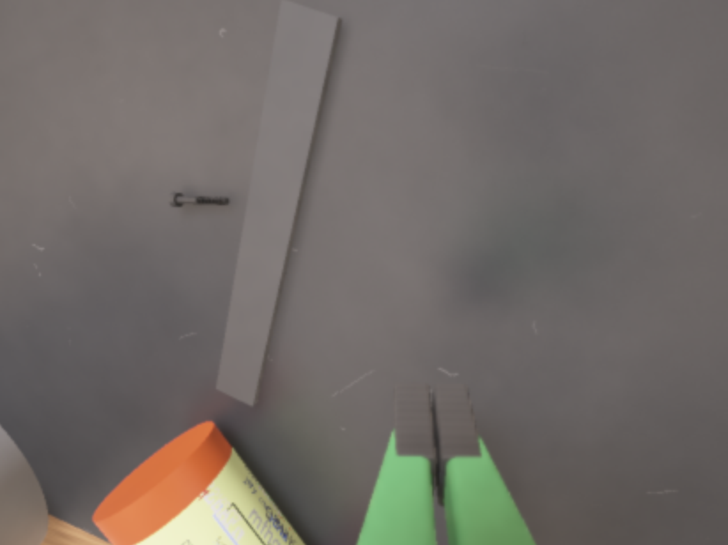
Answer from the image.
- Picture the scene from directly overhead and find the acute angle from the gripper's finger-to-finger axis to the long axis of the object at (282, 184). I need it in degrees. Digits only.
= 73
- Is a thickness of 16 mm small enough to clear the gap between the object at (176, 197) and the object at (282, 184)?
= no
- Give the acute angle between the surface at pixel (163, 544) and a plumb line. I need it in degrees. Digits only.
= 59
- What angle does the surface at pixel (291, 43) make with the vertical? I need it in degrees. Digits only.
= 90
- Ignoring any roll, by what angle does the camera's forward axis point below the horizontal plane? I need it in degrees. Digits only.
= 60
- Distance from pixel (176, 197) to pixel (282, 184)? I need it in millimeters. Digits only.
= 48
